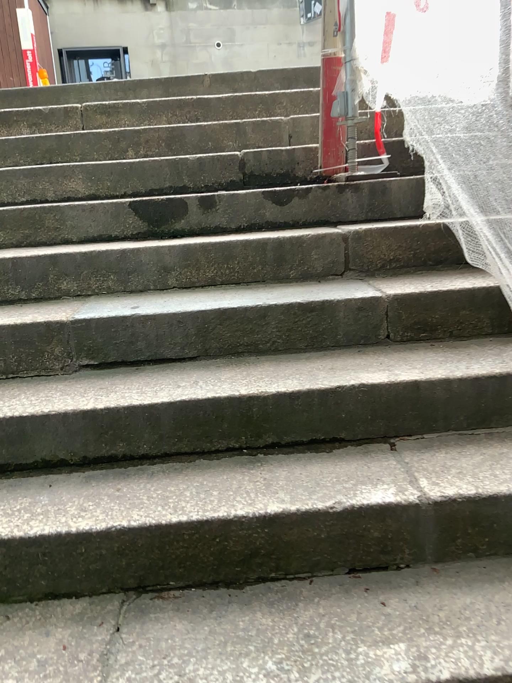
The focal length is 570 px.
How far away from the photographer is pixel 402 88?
78.8 inches

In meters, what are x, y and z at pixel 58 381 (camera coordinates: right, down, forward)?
(-0.60, 0.15, 1.73)

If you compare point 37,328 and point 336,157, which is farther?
point 336,157

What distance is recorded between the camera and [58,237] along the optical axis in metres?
2.35

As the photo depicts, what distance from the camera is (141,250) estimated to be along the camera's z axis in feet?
6.96

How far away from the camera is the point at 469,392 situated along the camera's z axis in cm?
158

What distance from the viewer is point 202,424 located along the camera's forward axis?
1.57 m

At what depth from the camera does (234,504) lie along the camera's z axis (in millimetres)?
1312

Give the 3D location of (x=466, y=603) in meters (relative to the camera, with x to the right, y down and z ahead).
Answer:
(0.44, 0.56, 1.18)

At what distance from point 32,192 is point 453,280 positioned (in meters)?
1.88

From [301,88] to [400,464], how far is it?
254 centimetres

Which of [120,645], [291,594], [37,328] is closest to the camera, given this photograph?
[120,645]

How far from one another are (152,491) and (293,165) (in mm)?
1827

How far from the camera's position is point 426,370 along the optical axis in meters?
1.60

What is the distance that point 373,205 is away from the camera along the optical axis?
2.46 meters

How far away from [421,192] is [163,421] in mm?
1559

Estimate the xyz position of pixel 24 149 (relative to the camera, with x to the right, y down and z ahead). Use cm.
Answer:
(-116, -92, 283)

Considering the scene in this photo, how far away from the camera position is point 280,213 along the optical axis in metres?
2.43

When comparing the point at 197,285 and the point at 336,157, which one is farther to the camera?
the point at 336,157

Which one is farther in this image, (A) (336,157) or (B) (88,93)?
(B) (88,93)

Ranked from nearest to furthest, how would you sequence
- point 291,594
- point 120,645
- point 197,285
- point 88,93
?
point 120,645, point 291,594, point 197,285, point 88,93

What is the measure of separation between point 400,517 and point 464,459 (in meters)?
0.26

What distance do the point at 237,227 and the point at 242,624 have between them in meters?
1.63
